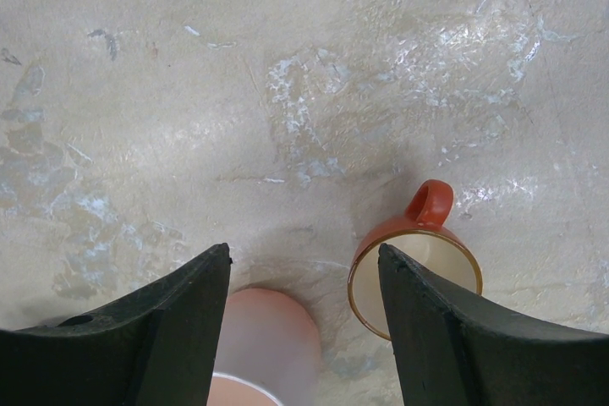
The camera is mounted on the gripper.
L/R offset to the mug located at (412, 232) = 5.2 cm to the right
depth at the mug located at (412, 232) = 17.2 cm
